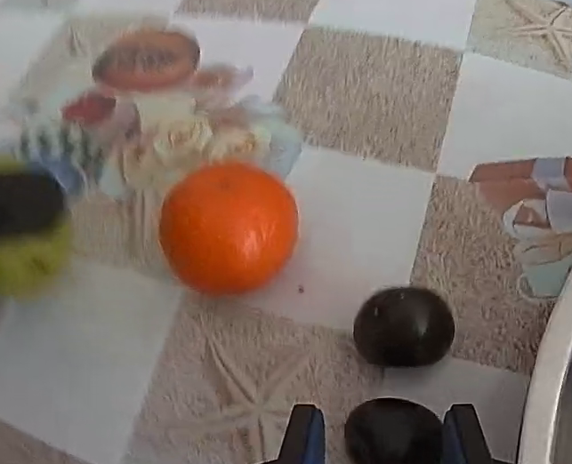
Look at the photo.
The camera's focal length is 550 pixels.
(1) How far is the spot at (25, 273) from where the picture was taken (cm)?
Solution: It's 14.2 cm away.
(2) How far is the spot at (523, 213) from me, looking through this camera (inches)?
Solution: The spot at (523, 213) sits about 6.6 in away.
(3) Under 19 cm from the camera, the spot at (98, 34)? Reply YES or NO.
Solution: NO
